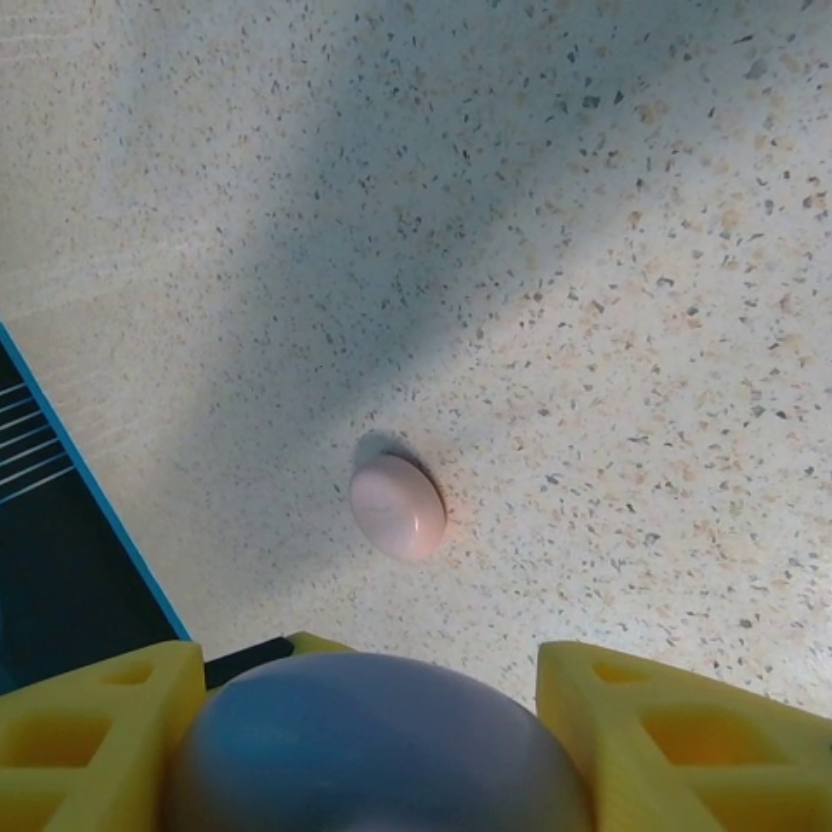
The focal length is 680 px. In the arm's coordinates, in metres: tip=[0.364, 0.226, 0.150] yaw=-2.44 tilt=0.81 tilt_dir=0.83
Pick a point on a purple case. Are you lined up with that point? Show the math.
Purple case: at (370, 747)
Going straight down, the gripper lands at: (760, 354)
Error right in the image ≈ 0.015 m (measured parallel to the ground, though from here the point appears left of the landing spot)
Error up in the image ≈ 0.015 m (measured parallel to the ground, though from here the point appears below the landing spot)
Image right, in the arm's axes = (cos(yaw), sin(yaw)) = (cos(-2.44), sin(-2.44)) = (-0.764, -0.645)
Image up, in the arm's axes = (-sin(yaw), cos(yaw)) = (0.645, -0.764)
Move = error right × image right + error up × image up = 0.015 × (-0.764, -0.645) + 0.015 × (0.645, -0.764) = (-0.002, -0.021) m
Goal = tip + move = (0.364, 0.226) + (-0.002, -0.021) = (0.362, 0.205) m
Distance to move = √((-0.002)² + (-0.021)²) = 0.021 m
Lined up (within 0.02 m)? 0.021 ≥ 0.02, so no
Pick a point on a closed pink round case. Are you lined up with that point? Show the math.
Closed pink round case: at (396, 503)
Going straight down, the gripper lands at: (760, 354)
Error right in the image ≈ -0.113 m
Error up in the image ≈ -0.102 m
Image right, in the arm's axes = (cos(yaw), sin(yaw)) = (cos(-2.44), sin(-2.44)) = (-0.764, -0.645)
Image up, in the arm's axes = (-sin(yaw), cos(yaw)) = (0.645, -0.764)
Move = error right × image right + error up × image up = -0.113 × (-0.764, -0.645) + (-0.102) × (0.645, -0.764) = (0.021, 0.151) m
Goal = tip + move = (0.364, 0.226) + (0.021, 0.151) = (0.385, 0.377) m
Distance to move = √(0.021² + 0.151²) = 0.152 m
Lined up (within 0.02 m)? 0.152 ≥ 0.02, so no
